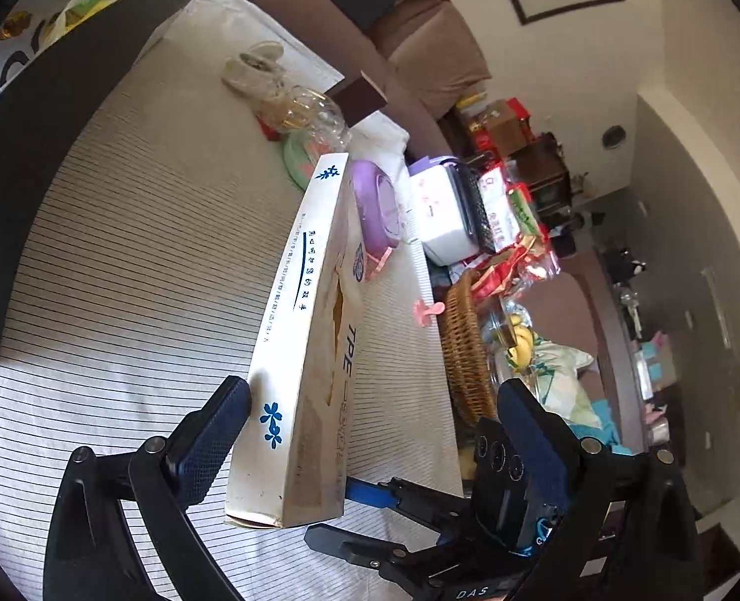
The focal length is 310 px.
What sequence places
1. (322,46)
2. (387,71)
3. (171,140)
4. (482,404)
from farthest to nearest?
(387,71)
(322,46)
(482,404)
(171,140)

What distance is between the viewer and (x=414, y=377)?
37.9 cm

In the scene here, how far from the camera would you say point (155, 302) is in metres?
0.151

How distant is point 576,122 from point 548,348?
2.120 metres

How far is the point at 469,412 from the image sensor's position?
443 mm

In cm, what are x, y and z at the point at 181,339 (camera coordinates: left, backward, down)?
(11.4, -16.0, 2.4)

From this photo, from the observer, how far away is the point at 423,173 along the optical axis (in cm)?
56.5

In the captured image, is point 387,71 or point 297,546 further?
point 387,71

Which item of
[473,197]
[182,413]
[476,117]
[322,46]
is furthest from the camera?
[476,117]

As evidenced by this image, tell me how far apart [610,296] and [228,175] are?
2.212 meters

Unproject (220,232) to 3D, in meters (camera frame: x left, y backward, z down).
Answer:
(0.112, -0.208, -0.051)

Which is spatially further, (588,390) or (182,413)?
(588,390)

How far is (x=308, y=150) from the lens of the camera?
0.301 metres

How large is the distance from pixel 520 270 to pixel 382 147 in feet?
1.186

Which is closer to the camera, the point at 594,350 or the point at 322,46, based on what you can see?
the point at 322,46

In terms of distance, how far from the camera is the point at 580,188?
250.4 centimetres

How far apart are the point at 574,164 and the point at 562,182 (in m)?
0.705

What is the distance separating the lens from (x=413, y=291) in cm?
46.3

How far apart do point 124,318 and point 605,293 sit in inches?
89.37

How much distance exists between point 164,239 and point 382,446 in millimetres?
265

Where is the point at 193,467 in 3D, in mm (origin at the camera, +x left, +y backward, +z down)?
(48, -65, 46)

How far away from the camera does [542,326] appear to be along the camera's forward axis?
1625 millimetres

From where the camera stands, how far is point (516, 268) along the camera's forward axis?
53.0 centimetres
